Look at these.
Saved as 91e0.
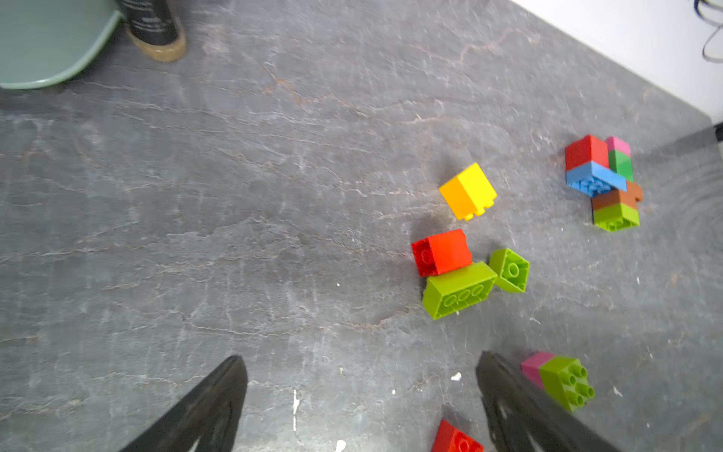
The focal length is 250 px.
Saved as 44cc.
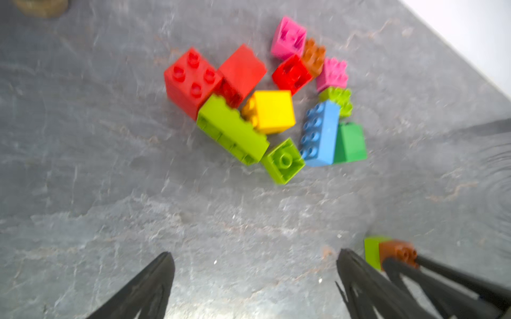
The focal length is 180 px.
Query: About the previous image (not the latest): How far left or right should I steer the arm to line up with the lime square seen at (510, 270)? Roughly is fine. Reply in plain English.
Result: For the lime square seen at (510, 270): 16 centimetres to the right.
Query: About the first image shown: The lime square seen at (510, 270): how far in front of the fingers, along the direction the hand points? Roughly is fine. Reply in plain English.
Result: Looks like 15 centimetres.
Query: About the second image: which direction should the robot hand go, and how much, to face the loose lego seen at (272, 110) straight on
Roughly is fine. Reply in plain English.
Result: Shift 2 centimetres to the right and 5 centimetres up.
